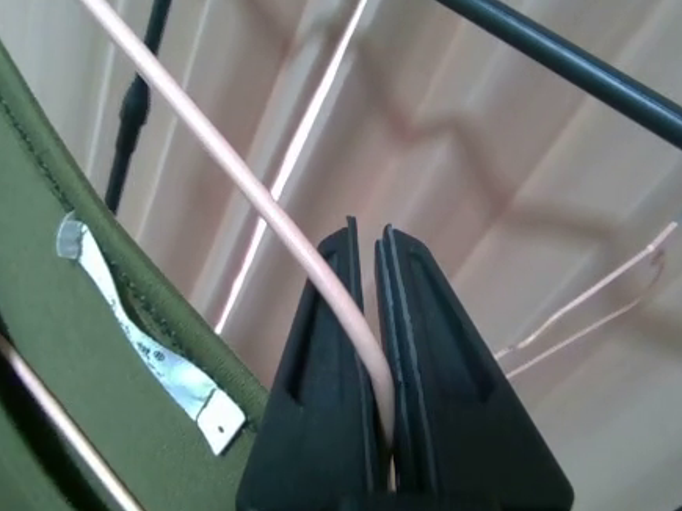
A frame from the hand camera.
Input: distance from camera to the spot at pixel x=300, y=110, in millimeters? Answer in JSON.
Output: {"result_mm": 672}
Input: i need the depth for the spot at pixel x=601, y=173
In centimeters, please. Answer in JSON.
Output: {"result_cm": 52.3}
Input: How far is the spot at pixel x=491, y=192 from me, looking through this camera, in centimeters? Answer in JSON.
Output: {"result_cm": 58.2}
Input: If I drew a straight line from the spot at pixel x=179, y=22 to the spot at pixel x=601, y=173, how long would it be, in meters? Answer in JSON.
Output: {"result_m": 0.595}
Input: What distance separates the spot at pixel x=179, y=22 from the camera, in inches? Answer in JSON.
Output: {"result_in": 28.7}
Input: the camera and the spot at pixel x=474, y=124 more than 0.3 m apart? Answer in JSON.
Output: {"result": true}
